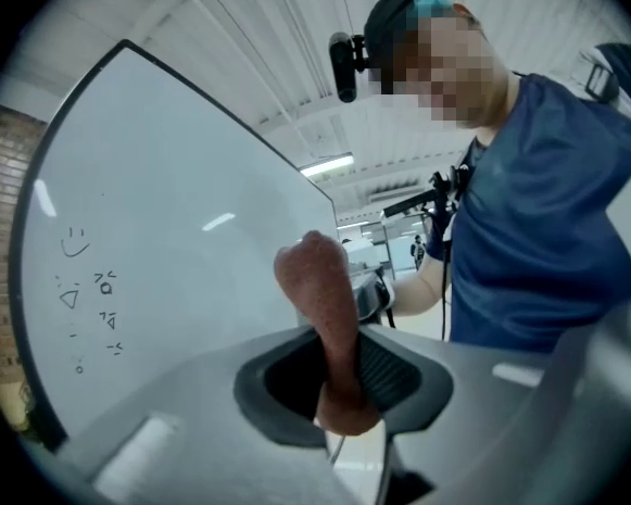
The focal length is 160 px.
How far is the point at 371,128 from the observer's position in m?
1.701

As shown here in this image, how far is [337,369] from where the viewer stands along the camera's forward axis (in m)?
0.087

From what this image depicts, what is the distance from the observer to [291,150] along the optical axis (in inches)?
79.12

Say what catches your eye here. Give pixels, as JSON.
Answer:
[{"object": "cloth", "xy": [320, 317]}]

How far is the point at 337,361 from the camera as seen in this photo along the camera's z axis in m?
0.087

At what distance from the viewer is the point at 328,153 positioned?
7.060ft
